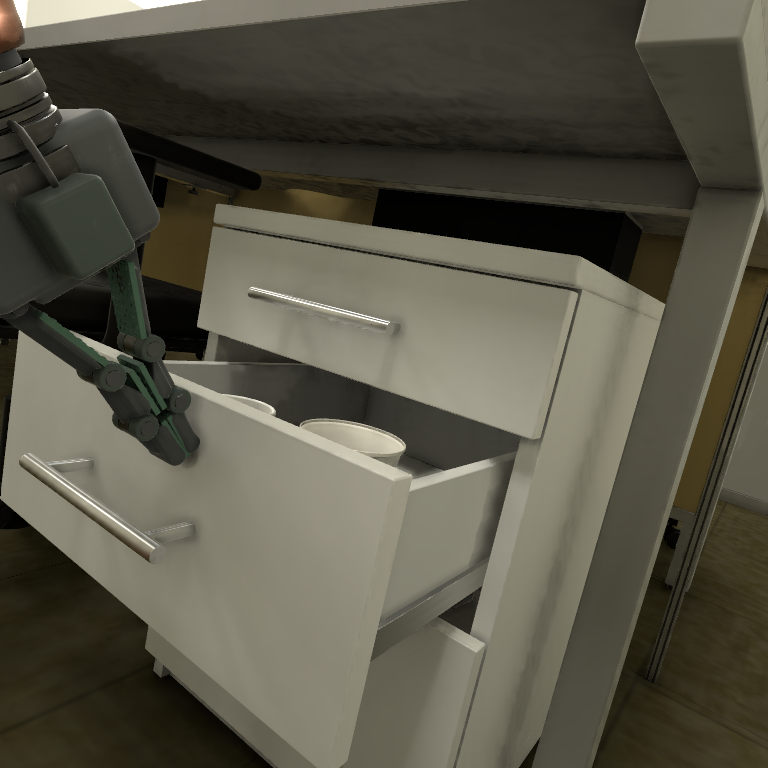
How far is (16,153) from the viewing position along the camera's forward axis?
24.0 cm

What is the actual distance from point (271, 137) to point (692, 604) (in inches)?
51.58

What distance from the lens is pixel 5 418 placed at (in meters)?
0.88

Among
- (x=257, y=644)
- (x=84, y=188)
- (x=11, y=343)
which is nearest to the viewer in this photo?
(x=84, y=188)

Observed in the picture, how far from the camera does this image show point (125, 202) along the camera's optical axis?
11.15 inches

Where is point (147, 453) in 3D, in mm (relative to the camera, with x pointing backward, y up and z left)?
(-415, -49, 168)

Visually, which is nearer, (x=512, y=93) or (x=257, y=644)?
(x=257, y=644)

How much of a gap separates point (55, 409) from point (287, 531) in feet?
0.90

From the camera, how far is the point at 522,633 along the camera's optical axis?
0.57 metres

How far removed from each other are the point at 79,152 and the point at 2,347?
2.50 meters

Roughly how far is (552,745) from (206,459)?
1.612 feet

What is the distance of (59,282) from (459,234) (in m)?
0.79

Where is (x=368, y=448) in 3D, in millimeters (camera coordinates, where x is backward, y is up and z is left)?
(-528, -58, 14)

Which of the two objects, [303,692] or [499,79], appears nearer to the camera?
[303,692]

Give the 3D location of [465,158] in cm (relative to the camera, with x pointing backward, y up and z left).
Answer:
(-68.9, 26.5, -9.6)

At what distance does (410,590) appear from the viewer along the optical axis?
1.371 feet

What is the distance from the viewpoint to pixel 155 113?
0.86m

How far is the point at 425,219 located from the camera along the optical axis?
3.328 ft

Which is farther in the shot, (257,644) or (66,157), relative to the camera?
(257,644)

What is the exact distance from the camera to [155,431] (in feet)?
1.15

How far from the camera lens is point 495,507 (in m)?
0.51

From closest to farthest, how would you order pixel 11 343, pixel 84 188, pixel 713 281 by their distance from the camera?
pixel 84 188, pixel 713 281, pixel 11 343

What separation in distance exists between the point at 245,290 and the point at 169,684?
0.52 meters
